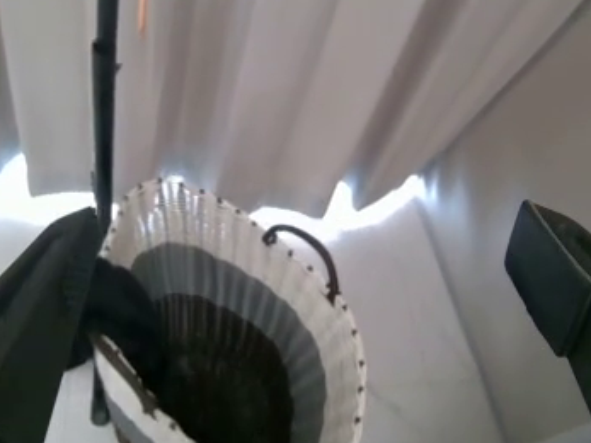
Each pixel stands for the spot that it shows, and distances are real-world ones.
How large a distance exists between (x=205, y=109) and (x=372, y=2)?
38.8 centimetres

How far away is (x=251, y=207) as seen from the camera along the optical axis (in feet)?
4.329

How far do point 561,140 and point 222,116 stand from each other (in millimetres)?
733

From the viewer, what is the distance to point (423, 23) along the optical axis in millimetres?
1079

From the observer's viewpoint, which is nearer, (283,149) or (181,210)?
(181,210)

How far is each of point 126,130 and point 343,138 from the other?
0.458 m

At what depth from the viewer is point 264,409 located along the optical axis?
1.072 meters

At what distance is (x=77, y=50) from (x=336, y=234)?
0.768 metres

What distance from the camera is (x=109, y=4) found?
541mm

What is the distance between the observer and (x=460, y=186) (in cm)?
149.1

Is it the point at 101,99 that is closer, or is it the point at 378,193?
the point at 101,99

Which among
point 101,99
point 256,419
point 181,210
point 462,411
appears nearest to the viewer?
point 101,99

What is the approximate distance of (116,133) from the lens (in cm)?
112.2

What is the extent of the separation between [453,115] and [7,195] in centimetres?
106.4

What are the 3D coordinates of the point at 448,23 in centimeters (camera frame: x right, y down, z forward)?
(29.5, -38.5, 109.1)

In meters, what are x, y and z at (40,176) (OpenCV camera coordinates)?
(-0.561, -0.100, 1.179)

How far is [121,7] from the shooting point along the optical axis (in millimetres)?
908

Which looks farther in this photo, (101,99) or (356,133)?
(356,133)

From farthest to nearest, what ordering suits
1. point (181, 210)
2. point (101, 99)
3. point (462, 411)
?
1. point (462, 411)
2. point (181, 210)
3. point (101, 99)

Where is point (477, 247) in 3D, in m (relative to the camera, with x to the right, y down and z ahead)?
(0.459, 0.066, 1.421)

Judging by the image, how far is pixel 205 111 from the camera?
1138 mm

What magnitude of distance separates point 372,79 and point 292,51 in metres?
0.172

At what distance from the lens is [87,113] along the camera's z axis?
107.8cm
